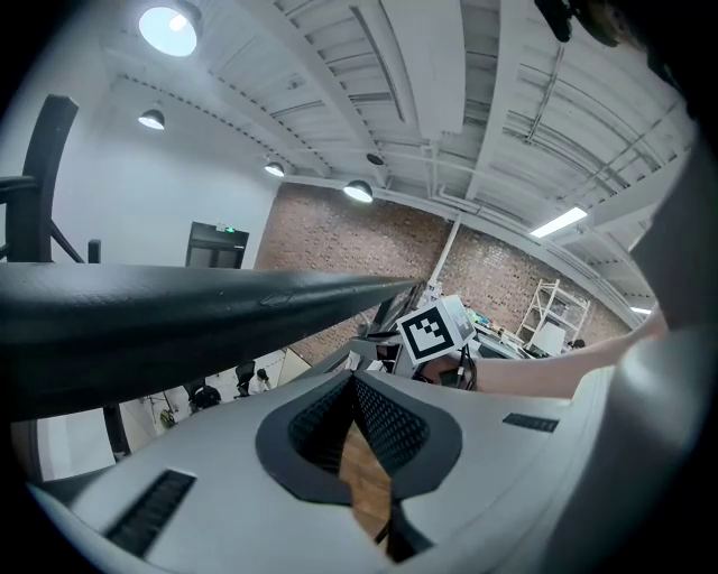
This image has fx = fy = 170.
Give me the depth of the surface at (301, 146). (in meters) 3.214m
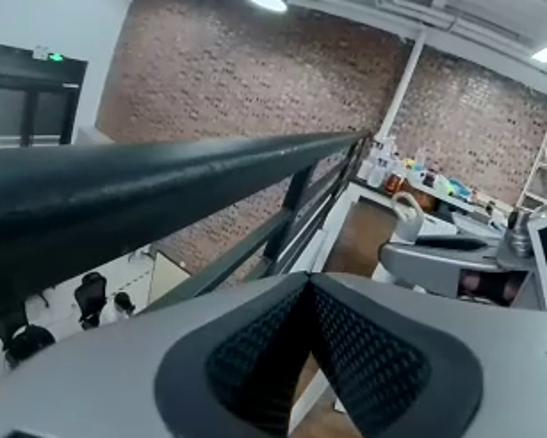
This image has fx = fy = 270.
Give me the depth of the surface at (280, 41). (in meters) 3.347m
